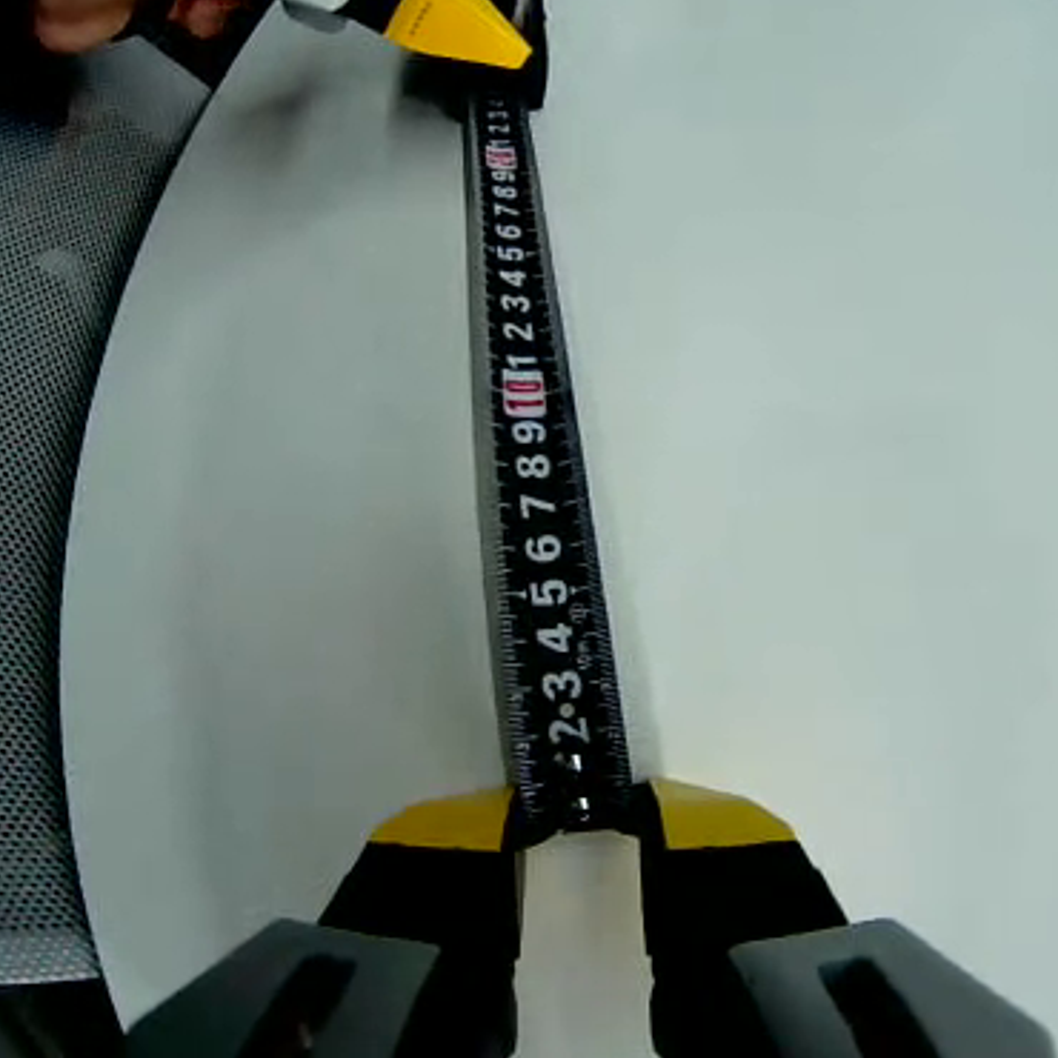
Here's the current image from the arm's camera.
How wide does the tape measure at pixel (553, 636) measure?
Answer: Best guess: 2.3 cm.
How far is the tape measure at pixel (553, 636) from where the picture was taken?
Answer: It's 12.0 cm away.
